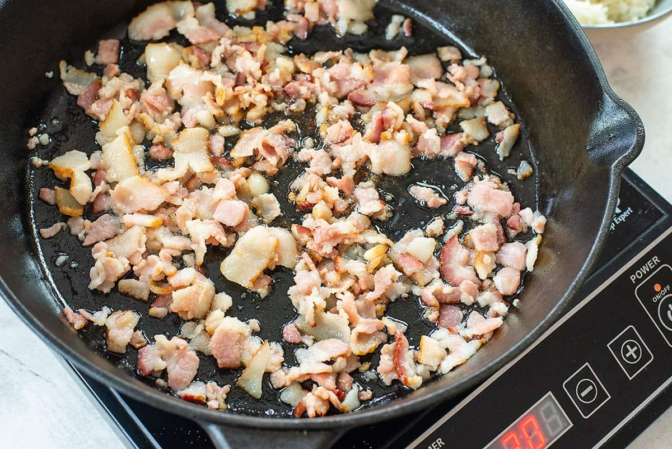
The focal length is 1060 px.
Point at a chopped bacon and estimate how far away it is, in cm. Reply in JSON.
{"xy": [169, 361], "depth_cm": 48.9}
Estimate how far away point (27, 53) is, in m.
0.55
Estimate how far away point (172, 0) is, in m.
0.60
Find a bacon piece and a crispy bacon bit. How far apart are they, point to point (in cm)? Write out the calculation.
Bacon piece: at (138, 195), depth ≈ 52.7 cm
Crispy bacon bit: at (456, 263), depth ≈ 52.5 cm
Gap across the image ≈ 16.1 cm
Depth gap = 52.7 - 52.5 = 0.2 cm
Straight-line distance = √(gap across the image² + depth gap²) = √(16.1² + 0.2²) = 16.1 cm
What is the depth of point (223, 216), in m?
0.52
